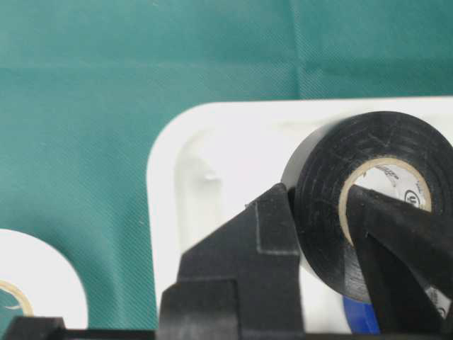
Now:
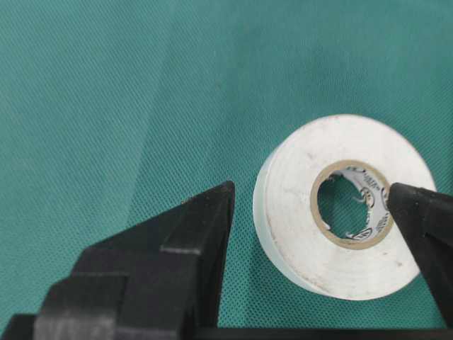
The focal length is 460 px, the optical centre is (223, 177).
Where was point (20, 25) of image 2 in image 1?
out of view
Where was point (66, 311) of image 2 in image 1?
on the gripper
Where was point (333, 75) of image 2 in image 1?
out of view
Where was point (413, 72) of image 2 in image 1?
[60, 146]
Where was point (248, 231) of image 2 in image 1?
out of view
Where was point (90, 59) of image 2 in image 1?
out of view
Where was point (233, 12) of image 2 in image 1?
out of view
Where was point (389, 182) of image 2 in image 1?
[25, 293]
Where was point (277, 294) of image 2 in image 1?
out of view
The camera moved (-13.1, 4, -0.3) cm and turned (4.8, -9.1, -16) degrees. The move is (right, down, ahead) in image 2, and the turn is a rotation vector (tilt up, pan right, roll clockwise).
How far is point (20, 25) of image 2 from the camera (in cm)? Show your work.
Same point in image 1: out of view, so can't triangulate
Depth ≈ 20.0 cm
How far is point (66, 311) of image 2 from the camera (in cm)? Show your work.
Same point in image 1: it moves with the camera, so can't triangulate
Depth ≈ 7.2 cm
